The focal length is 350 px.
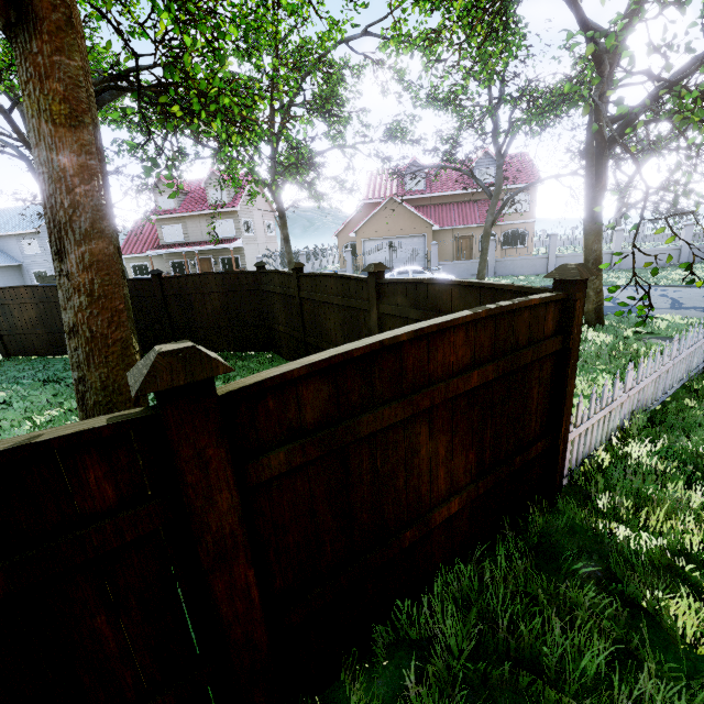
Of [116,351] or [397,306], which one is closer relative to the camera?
[116,351]

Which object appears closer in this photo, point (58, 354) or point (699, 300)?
point (58, 354)

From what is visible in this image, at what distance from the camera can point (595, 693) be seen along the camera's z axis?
2137 millimetres

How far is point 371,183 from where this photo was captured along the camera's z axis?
34.5 m

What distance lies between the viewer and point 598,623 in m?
2.54

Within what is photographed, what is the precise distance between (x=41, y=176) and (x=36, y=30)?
0.93 m

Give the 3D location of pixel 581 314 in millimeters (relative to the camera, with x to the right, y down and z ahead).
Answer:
(2121, -351, 3256)

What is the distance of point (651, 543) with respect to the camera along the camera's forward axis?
3127mm

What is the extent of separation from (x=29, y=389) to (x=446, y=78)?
12.6 meters

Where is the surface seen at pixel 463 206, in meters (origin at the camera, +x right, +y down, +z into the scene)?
(9.95, -12.98, 31.36)

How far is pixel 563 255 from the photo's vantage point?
22.6 meters

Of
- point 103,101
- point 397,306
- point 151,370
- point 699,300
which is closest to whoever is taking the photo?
point 151,370

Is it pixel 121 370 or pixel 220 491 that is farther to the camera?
pixel 121 370

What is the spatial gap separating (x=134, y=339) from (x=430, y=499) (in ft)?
9.33

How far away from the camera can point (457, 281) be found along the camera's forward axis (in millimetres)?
4133

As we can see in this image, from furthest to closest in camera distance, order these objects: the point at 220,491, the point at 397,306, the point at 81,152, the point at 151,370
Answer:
1. the point at 397,306
2. the point at 81,152
3. the point at 220,491
4. the point at 151,370

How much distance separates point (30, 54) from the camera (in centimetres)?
240

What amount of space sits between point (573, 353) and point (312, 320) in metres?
5.28

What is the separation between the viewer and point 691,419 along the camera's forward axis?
17.1 ft

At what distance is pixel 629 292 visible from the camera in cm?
1567

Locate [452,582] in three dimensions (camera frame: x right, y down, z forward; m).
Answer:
(0.88, 2.03, 3.09)

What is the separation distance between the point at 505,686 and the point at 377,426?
201 cm

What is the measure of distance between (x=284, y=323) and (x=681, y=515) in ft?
25.8
